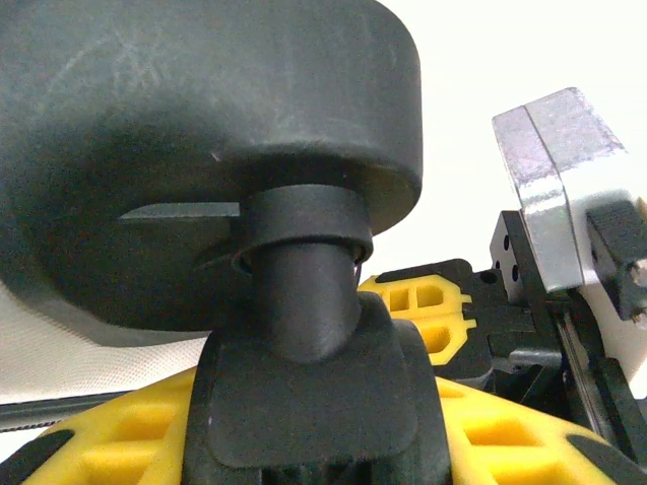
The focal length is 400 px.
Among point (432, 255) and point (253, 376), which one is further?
point (432, 255)

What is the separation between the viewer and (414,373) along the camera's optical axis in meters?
0.07

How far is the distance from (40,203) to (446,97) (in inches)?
14.55

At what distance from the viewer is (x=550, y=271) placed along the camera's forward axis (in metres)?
0.10

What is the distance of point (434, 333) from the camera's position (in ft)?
0.47

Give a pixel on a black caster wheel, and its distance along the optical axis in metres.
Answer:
[202,151], 0.056 metres

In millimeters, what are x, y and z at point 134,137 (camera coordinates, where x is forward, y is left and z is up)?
(55, 26, 15)

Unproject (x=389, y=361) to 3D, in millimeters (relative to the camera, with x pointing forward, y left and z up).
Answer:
(64, -10, -19)

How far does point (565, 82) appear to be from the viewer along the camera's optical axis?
42.0 cm

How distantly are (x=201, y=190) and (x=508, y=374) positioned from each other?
12.3 centimetres

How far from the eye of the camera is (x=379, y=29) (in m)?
0.07

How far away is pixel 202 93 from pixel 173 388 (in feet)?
0.18

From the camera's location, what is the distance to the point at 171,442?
0.06 m

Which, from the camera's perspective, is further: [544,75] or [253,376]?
[544,75]

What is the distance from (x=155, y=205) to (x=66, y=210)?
14mm

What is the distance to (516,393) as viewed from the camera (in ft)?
0.46

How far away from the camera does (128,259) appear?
78 millimetres

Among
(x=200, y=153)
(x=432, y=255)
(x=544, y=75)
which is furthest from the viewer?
(x=544, y=75)
